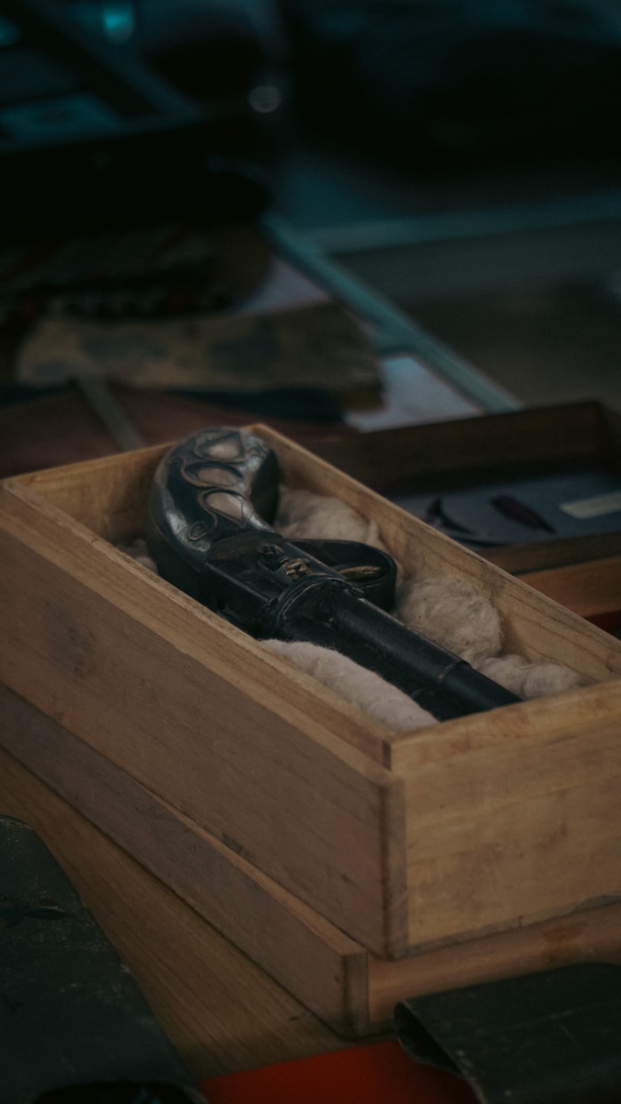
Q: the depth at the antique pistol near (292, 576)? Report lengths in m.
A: 0.951 meters
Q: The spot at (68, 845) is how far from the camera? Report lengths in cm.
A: 98.1 centimeters
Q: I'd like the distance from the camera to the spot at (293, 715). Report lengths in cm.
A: 85.5 centimeters
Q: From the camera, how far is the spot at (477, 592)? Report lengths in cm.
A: 96.1 centimeters
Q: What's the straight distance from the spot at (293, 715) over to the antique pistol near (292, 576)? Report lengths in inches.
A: 4.3 inches
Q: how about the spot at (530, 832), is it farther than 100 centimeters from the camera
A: No
